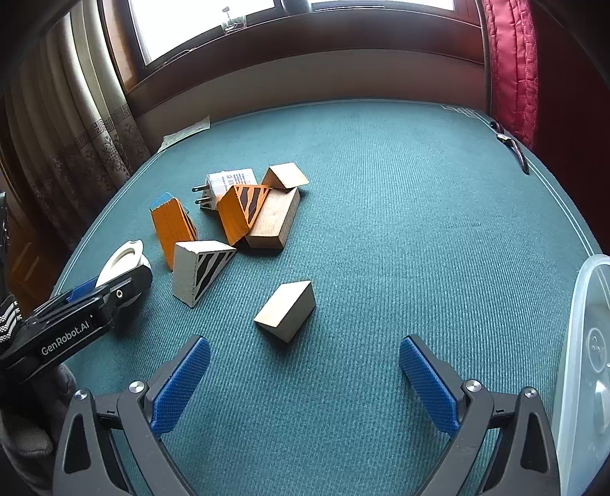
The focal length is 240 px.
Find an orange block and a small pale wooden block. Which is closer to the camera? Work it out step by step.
Orange block: at (240, 205), depth ≈ 16.4 cm
Small pale wooden block: at (284, 176), depth ≈ 19.2 cm
Depths: 16.4 < 19.2
Closer to the camera: orange block
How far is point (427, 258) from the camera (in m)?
0.142
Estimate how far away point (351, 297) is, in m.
0.137
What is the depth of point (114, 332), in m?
0.152
